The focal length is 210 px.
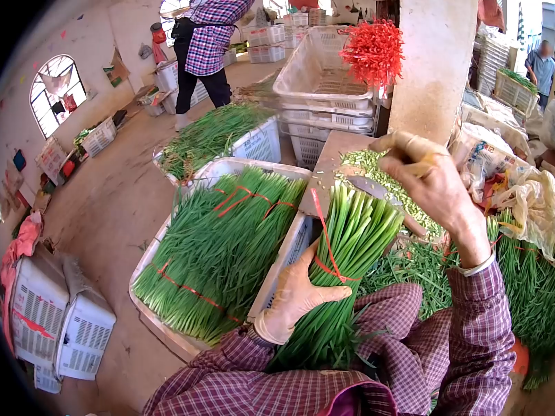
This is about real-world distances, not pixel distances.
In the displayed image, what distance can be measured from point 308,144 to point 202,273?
85.3cm

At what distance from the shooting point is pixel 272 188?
0.749 meters

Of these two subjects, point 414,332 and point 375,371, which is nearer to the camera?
point 375,371

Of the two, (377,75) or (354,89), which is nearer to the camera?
(377,75)

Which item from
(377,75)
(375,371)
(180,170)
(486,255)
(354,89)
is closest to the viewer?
(486,255)

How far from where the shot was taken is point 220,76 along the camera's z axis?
47.59 inches

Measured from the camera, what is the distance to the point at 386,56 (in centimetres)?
46.8

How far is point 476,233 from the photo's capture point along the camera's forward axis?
140mm

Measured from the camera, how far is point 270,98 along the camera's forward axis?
4.098 ft

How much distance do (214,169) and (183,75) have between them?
1.034 m

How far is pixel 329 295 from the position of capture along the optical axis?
28.2 cm

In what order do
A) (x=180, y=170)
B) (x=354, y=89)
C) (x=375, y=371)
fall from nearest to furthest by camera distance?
(x=375, y=371) → (x=180, y=170) → (x=354, y=89)

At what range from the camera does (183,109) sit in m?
1.499

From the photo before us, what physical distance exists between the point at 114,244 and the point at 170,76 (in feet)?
6.820

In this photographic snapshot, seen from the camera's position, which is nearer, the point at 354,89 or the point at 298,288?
the point at 298,288

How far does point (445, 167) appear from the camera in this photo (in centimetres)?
16.1

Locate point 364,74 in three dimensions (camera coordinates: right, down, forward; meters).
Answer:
(0.257, -0.424, 0.533)

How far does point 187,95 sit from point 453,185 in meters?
1.767

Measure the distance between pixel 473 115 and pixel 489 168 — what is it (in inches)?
19.85

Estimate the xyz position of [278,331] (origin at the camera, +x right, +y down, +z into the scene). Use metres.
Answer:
(-0.003, 0.177, 0.272)

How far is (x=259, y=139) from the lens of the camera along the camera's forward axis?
1078 millimetres

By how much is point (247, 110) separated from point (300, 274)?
3.323ft

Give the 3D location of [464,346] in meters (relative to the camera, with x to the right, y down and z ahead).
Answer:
(0.248, 0.196, 0.158)
